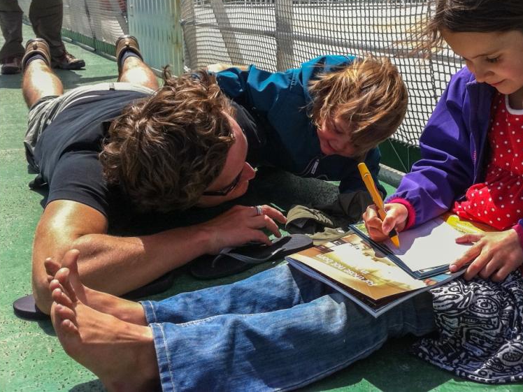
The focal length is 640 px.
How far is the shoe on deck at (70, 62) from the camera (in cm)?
644.5
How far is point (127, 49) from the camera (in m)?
4.508
